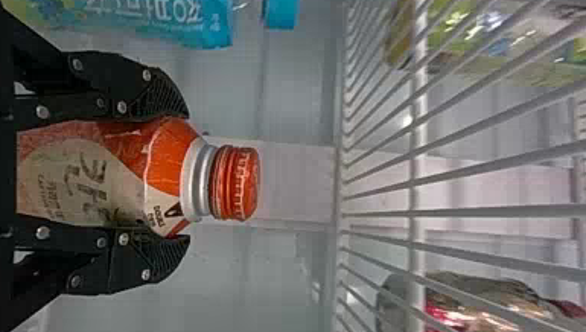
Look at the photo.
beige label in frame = yep
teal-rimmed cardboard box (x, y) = teal-rimmed cardboard box not found
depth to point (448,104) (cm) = 15.7
